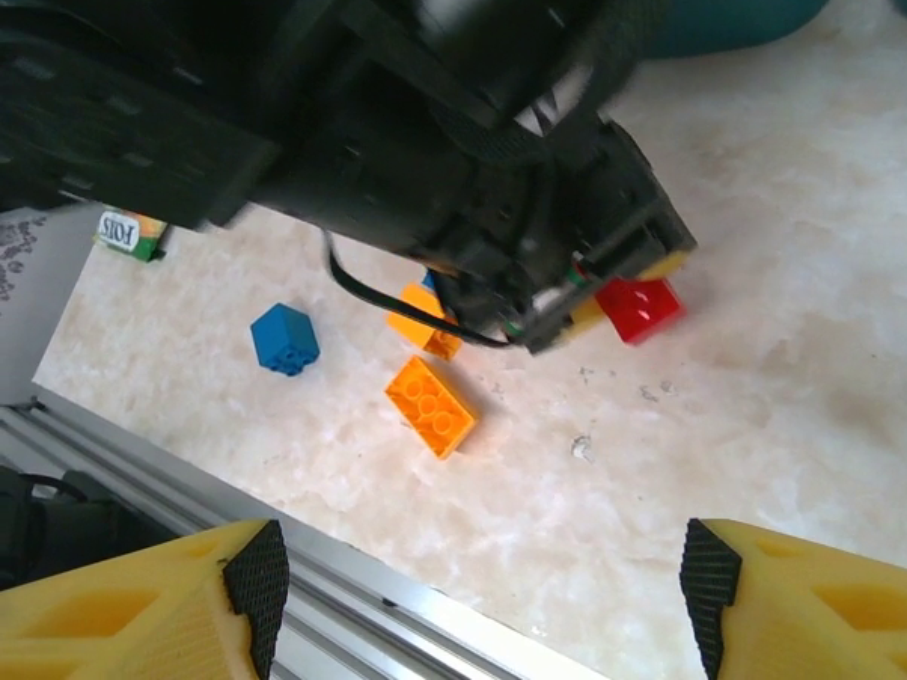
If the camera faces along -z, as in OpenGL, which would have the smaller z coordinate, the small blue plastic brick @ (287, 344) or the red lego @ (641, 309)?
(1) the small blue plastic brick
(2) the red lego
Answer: 1
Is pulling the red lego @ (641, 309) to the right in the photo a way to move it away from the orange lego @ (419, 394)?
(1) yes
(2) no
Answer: 1
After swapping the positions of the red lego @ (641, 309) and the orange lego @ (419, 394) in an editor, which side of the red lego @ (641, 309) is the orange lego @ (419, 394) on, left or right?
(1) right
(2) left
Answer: 1
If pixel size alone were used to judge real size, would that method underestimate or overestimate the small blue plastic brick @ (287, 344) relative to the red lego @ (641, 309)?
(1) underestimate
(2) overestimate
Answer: 1
